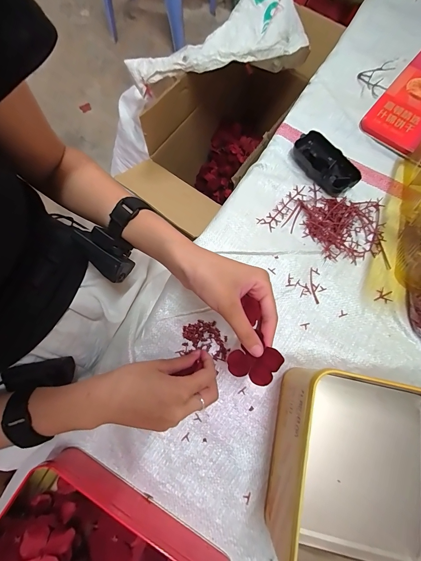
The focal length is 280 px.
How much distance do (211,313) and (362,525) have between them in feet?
0.944

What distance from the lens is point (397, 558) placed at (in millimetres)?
294

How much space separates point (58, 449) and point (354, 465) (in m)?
0.350

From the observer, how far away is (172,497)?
31.8cm

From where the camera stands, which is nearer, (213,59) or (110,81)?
(213,59)

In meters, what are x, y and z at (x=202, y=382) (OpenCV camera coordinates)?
(-0.009, 0.111, 0.303)

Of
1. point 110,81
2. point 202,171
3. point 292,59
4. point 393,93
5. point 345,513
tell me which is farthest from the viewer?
point 110,81

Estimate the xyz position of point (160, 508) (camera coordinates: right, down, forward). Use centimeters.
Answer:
(-5.7, 25.8, 31.3)

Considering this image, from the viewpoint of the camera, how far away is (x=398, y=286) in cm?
38.0

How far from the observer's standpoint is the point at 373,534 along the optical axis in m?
0.301

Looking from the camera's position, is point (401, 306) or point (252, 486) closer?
point (252, 486)

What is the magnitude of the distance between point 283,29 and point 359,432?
2.624ft

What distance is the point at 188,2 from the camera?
139.5 cm

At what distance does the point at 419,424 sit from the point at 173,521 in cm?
30.5

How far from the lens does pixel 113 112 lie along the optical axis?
1229 mm

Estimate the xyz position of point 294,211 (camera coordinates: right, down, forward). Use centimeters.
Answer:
(12.7, -10.5, 41.9)

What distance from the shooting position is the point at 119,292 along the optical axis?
1.203ft

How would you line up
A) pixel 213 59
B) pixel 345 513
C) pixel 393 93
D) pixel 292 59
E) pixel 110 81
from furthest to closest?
pixel 110 81 > pixel 292 59 > pixel 213 59 > pixel 393 93 > pixel 345 513

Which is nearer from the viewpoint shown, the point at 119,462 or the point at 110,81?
the point at 119,462

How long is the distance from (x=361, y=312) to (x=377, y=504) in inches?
8.61

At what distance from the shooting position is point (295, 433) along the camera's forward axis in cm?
26.1

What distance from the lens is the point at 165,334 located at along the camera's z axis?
1.210 feet

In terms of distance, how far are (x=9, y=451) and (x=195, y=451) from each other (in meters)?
0.258
